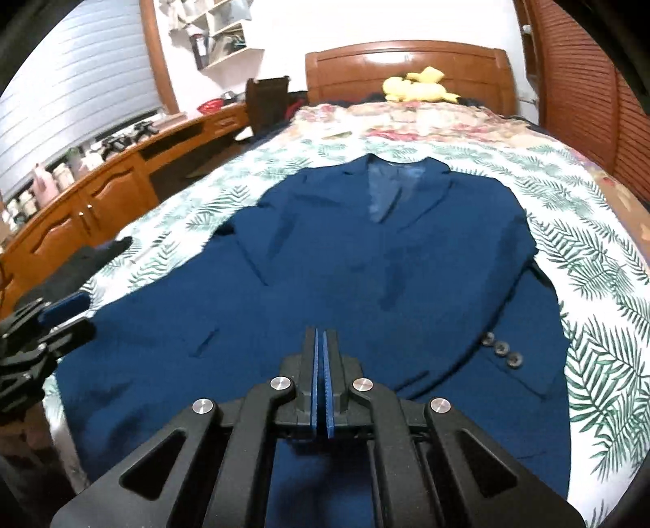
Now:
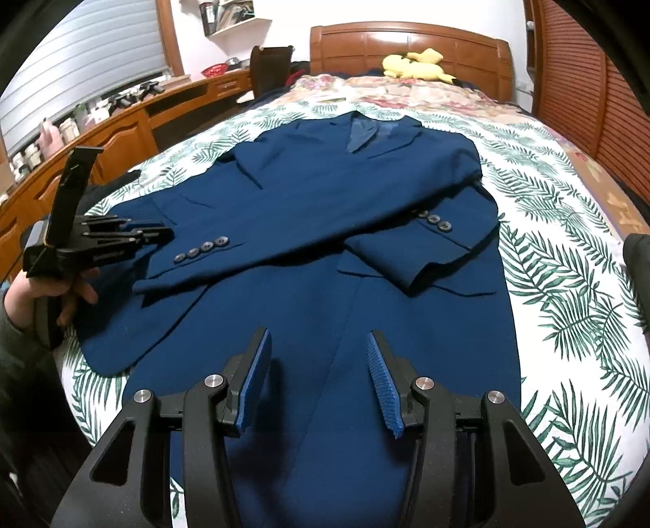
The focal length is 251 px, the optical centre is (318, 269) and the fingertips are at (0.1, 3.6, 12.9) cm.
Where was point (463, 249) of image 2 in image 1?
[535, 397]
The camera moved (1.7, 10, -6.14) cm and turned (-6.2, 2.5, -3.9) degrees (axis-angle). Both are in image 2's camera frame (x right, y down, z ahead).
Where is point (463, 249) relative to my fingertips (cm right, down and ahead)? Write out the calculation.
Same point in image 1: (535, 397)
Lens distortion: too large to triangulate
Depth by eye ≈ 18.2 cm
Right of the camera ≈ 12.0 cm
Down from the camera ≈ -1.7 cm
From the fingertips = (right, down, depth) - fingertips = (12.0, -1.7, 18.2) - (0.1, 3.6, 12.9) = (11.9, -5.3, 5.3) cm
Between the fingers? no
